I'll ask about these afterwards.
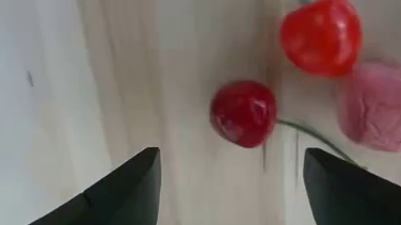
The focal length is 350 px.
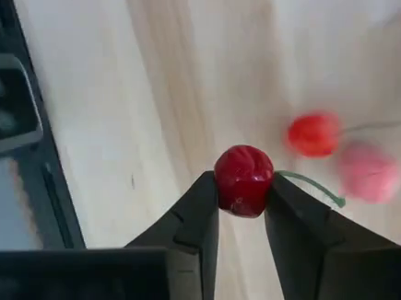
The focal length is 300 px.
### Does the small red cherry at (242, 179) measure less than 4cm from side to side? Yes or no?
yes

